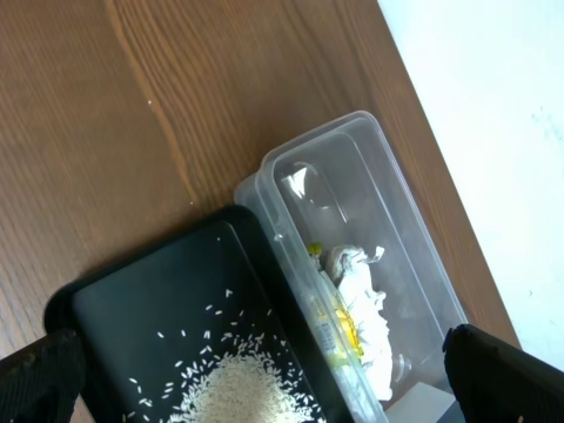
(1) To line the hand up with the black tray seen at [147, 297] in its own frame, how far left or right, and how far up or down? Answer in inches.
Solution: Left: 4.0 inches, down: 5.7 inches.
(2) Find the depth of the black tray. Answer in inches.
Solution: 13.3 inches.
